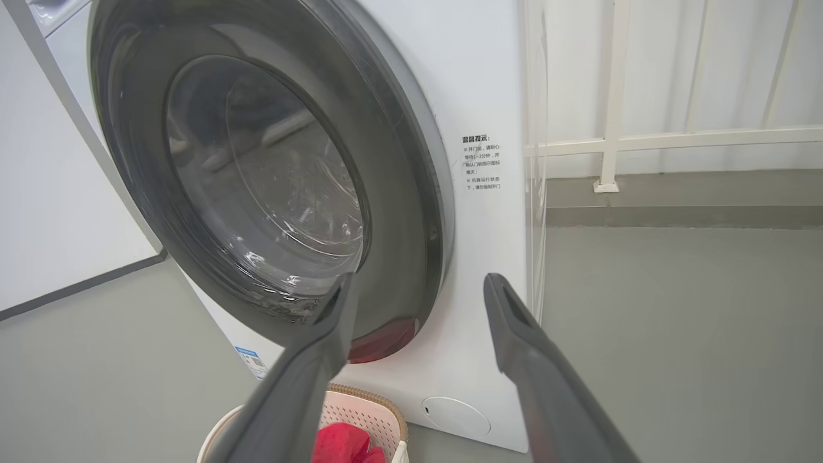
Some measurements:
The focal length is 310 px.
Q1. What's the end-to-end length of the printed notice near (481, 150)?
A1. 45 mm.

